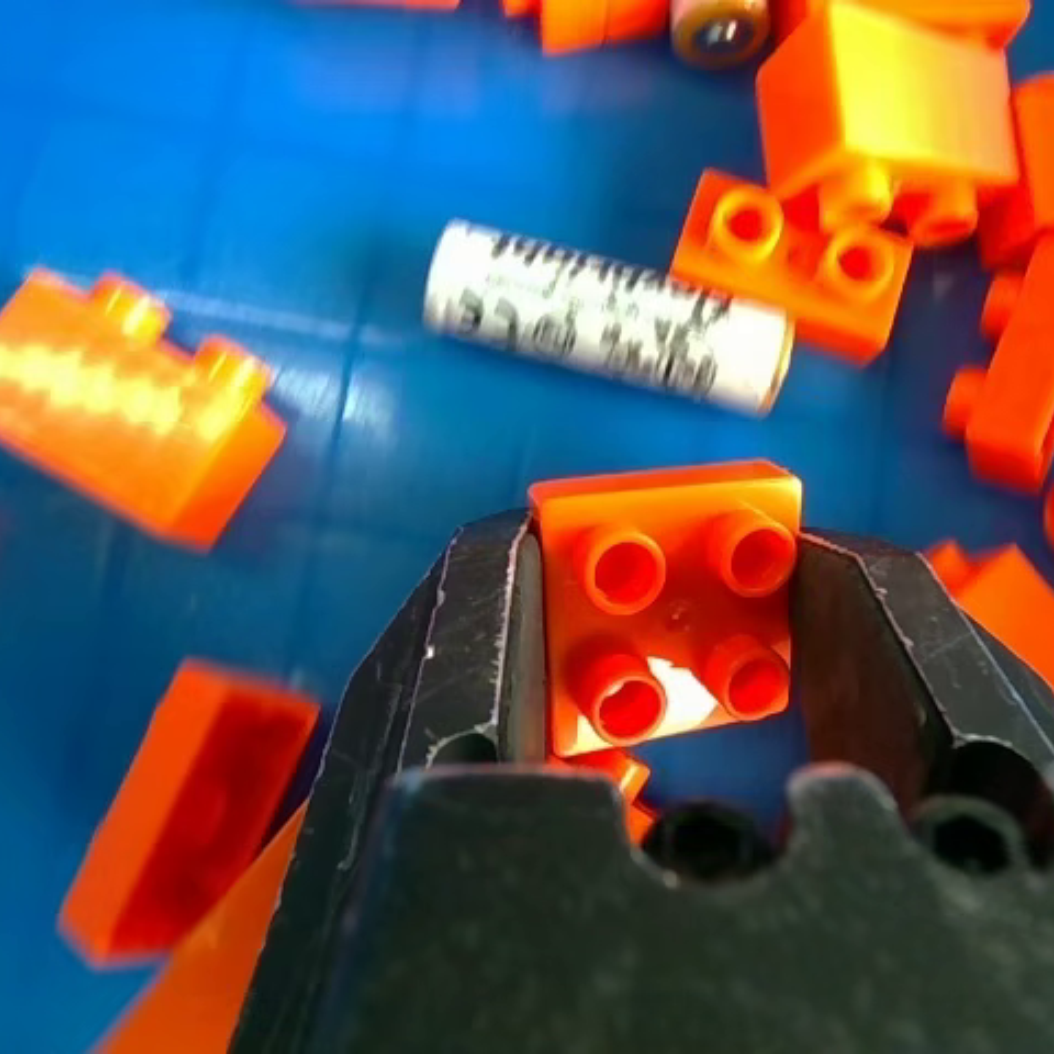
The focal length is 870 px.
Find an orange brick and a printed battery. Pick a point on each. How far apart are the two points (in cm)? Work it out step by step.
Orange brick: pixel (666, 598), depth: about 10.5 cm
Printed battery: pixel (607, 317), depth: about 10.6 cm
Difference in the image plane: about 3.5 cm
Depth difference = 10.6 - 10.5 = 0.1 cm
Straight-line distance = sqrt(difference in the image plane^2 + depth difference^2) = sqrt(3.5^2 + 0.1^2) = 3.5 cm
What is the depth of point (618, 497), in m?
0.10
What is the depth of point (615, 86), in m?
0.12
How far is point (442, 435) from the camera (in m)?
0.11
